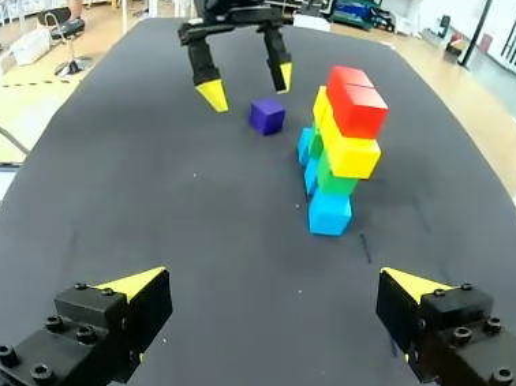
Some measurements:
Tell me the width of the purple cube @ column 265, row 115 in the real world.
Answer:
Probably around 1.7 in.
